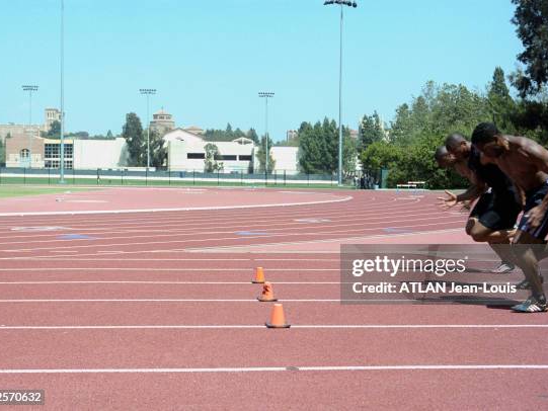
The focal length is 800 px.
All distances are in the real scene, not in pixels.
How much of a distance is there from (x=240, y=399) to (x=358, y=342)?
1992 millimetres

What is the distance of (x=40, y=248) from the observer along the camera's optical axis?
49.8ft

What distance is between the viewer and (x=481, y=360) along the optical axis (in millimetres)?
6167

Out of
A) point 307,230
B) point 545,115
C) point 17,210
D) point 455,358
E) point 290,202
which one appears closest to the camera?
point 455,358

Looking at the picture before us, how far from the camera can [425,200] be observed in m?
40.5

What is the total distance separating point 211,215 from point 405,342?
19773mm

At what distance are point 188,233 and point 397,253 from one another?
6537 millimetres

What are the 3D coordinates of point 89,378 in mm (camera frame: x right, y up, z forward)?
(-1276, -1195, 5584)

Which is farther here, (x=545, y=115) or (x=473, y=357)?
(x=545, y=115)

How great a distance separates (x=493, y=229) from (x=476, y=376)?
3.22 meters

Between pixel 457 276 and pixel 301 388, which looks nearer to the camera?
pixel 301 388

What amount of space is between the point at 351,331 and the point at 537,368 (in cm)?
187

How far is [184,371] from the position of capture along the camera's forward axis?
580 cm

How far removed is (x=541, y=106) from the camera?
52.4m

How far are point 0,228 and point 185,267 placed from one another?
9578 mm

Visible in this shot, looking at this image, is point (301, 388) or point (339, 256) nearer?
point (301, 388)

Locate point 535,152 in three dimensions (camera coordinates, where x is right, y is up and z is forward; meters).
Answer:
(2.47, 0.50, 7.58)

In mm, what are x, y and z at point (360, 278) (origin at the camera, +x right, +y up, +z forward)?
(1160, -989, 10822)

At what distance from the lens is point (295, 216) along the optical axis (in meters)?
26.5

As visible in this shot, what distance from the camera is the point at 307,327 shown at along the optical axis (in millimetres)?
7500

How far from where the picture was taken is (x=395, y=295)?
31.0 ft

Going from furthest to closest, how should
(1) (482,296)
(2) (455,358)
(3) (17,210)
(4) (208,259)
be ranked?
(3) (17,210)
(4) (208,259)
(1) (482,296)
(2) (455,358)

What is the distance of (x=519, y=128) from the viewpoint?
178 ft
